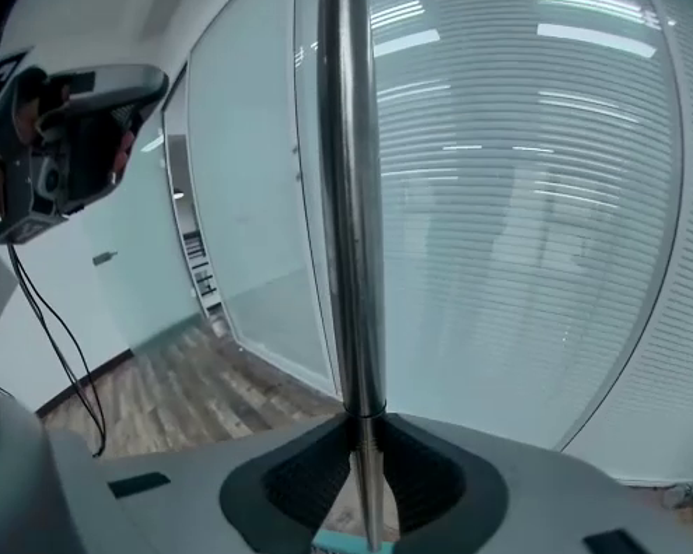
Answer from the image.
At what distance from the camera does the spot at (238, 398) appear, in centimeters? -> About 97.9 cm.
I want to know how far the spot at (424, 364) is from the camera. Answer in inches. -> About 24.0 in.
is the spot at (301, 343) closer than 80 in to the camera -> Yes.
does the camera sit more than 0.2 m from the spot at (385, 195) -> Yes.
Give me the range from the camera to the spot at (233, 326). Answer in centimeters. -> About 146.1 cm.
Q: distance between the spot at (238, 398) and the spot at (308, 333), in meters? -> About 0.586 m.
